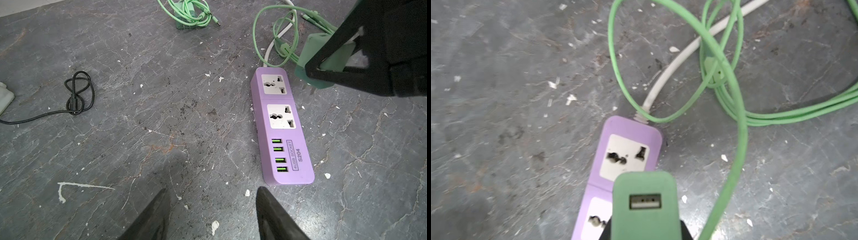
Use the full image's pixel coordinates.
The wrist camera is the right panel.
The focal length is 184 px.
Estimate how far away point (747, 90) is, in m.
0.167
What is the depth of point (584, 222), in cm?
14.9
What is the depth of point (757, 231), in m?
0.162
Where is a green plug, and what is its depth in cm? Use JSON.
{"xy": [644, 214], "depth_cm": 6.8}
